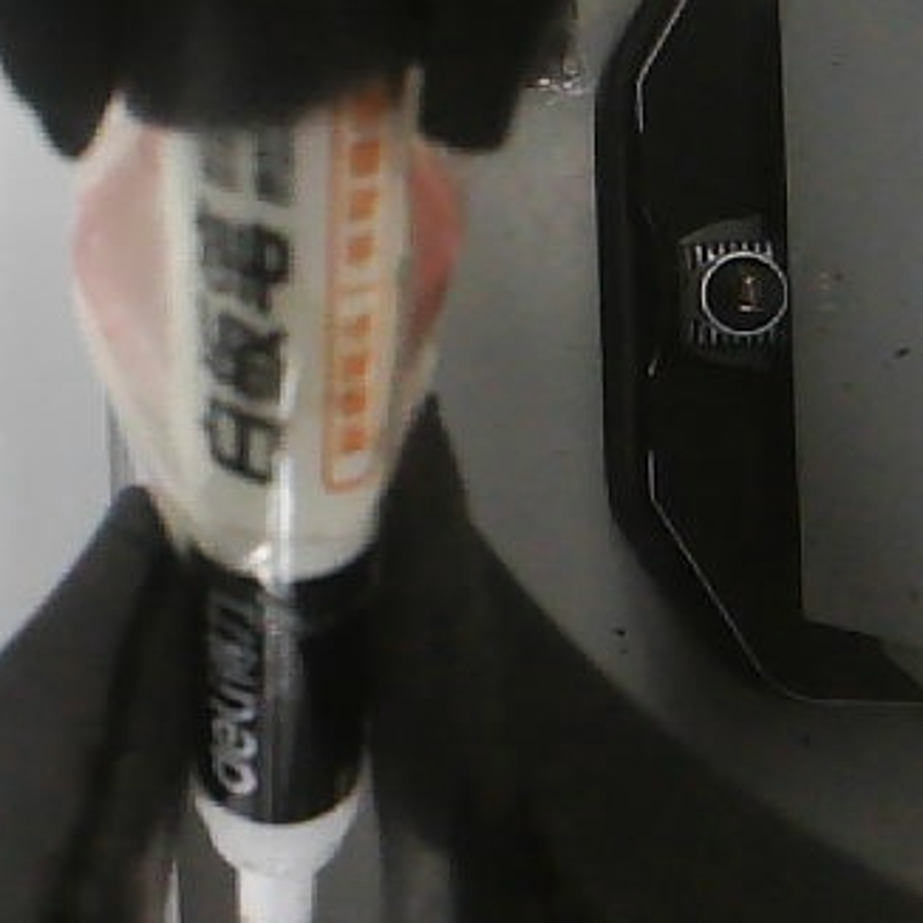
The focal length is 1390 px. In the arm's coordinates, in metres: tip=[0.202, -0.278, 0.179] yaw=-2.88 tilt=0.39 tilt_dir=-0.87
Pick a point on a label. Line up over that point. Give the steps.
Label: at (276, 341)
Going straight down, the gripper lands at: (285, 676)
Offset right in the picture ≈ 0.002 m
Offset up in the picture ≈ 0.028 m
Picture right, in the arm's axes = (cos(yaw), sin(yaw)) = (cos(-2.88), sin(-2.88)) = (-0.966, -0.259)
Picture up, in the arm's axes = (-sin(yaw), cos(yaw)) = (0.259, -0.966)
Move = offset right × picture right + offset up × picture up = 0.002 × (-0.966, -0.259) + 0.028 × (0.259, -0.966) = (0.005, -0.028) m
Goal = tip + move = (0.202, -0.278) + (0.005, -0.028) = (0.207, -0.306) m
Distance to move = √(0.005² + (-0.028)²) = 0.028 m
Lined up before the move (within 0.02 m)? 0.028 ≥ 0.02, so no
